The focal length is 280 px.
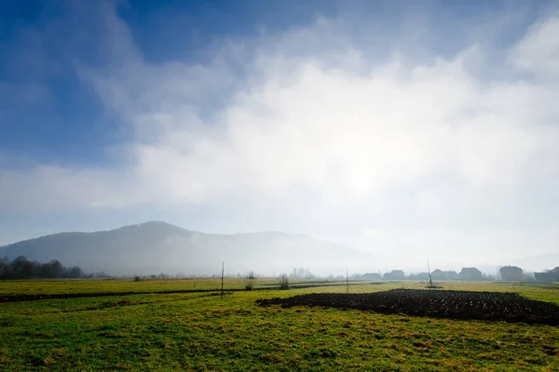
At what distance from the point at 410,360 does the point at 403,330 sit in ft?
30.1

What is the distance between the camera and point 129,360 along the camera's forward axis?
63.7 ft

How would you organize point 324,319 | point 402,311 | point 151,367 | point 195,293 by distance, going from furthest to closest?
1. point 195,293
2. point 402,311
3. point 324,319
4. point 151,367

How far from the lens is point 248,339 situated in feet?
78.9

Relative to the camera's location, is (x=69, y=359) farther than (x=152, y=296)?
No

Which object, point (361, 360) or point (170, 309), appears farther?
point (170, 309)

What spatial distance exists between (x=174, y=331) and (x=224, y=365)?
1048cm

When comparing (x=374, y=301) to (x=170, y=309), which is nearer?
(x=170, y=309)

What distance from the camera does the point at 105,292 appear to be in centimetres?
7088

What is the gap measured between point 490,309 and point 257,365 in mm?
42611

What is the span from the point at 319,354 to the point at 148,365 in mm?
11636

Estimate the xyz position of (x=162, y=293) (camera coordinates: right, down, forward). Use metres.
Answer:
(-30.35, 27.81, 73.12)

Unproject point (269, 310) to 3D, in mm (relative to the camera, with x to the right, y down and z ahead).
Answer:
(-1411, 17869, 40625)

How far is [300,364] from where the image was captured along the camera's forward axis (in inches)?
739

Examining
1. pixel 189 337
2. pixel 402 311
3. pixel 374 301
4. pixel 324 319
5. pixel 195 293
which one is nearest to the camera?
pixel 189 337

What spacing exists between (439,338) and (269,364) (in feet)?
51.4

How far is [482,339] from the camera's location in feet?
78.6

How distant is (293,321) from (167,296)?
145 feet

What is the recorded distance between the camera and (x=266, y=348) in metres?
22.0

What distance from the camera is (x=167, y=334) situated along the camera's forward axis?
84.8 feet

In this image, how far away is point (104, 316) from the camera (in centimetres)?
3503

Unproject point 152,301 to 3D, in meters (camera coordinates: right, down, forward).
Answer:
(-23.95, 21.76, 53.06)

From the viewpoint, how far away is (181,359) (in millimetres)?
19719
